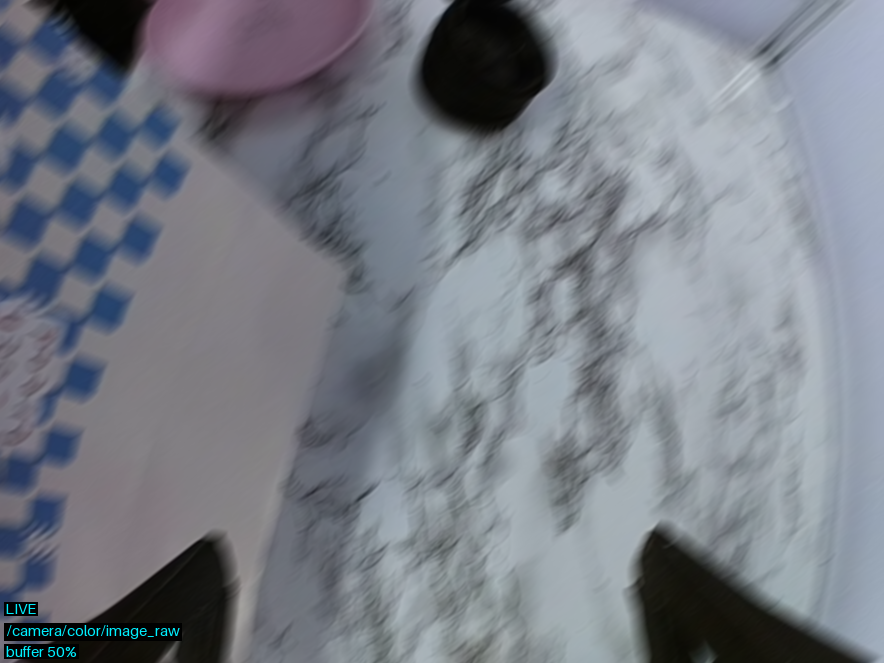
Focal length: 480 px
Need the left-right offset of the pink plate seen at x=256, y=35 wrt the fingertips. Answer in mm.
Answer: Around 147 mm to the left.
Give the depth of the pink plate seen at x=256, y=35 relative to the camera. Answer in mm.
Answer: Somewhere near 333 mm.
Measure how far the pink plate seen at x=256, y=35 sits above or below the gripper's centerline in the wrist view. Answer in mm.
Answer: You need 165 mm up.
